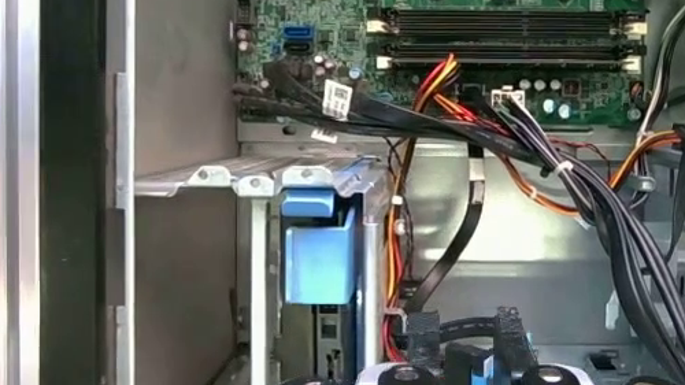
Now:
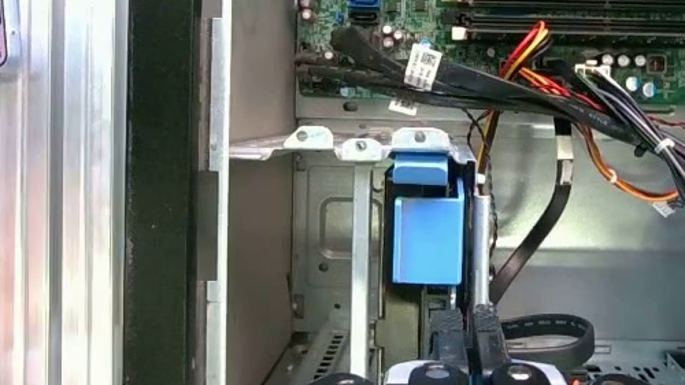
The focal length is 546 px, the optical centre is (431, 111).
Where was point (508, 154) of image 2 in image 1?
[439, 172]
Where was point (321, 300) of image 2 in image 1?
hidden
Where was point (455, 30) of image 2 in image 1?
[380, 60]
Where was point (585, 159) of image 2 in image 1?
[507, 176]
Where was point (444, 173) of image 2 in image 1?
[328, 206]
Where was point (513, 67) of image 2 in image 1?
[424, 97]
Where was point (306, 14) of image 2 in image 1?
[242, 46]
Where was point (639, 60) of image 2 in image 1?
[554, 84]
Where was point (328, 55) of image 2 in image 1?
[264, 84]
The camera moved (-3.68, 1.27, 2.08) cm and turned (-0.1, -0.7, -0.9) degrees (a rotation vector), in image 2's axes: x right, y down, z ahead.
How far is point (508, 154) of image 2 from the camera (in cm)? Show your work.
Same point in image 1: (439, 172)
Lens distortion: small
With the camera's turn undone = (439, 172) rotated by (0.1, 0.7, 0.9) degrees = (445, 171)
Disparity in x = 445 - 508 = -63 px
Pixels from centre = 445 - 431 = 14 px
Depth = (focal length × move right - pixels from centre × move ahead) / disparity = (546 × (-3.68) - 14 × 2.08) / (-63) = (-2009.28 - 29.12) / (-63) = -2038.4 / (-63) = 32.4 cm
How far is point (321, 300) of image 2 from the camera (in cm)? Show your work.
Same point in image 1: hidden, so can't triangulate
Depth ≈ 31.8 cm
